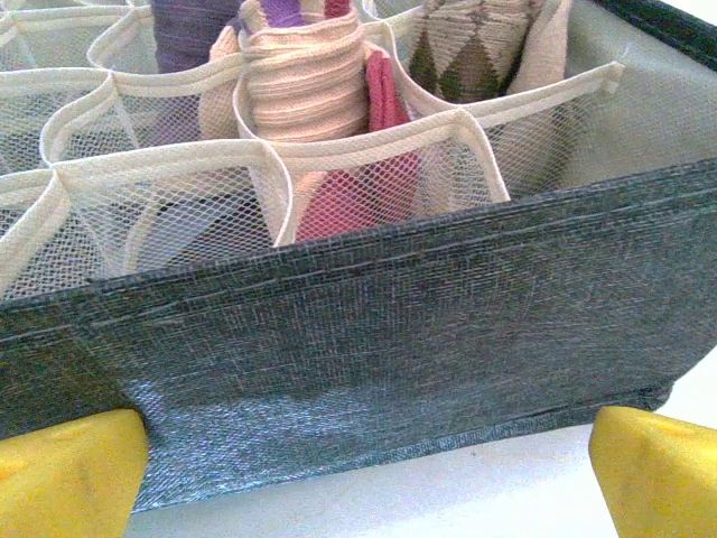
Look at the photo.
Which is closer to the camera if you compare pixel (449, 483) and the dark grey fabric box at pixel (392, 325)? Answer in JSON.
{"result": "dark grey fabric box at pixel (392, 325)"}

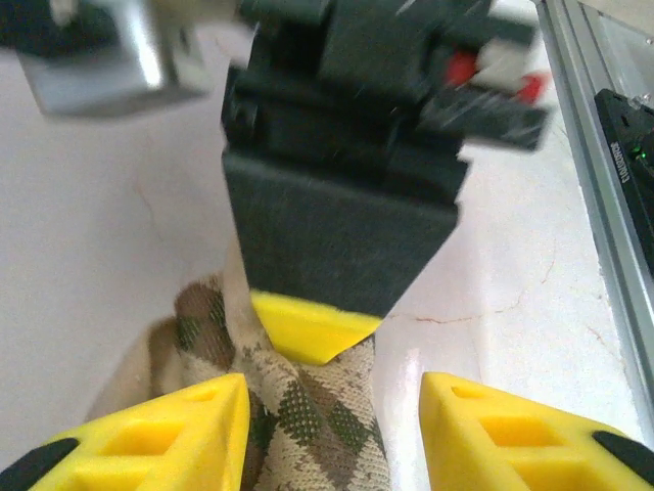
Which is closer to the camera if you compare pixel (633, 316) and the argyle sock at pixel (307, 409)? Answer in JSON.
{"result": "argyle sock at pixel (307, 409)"}

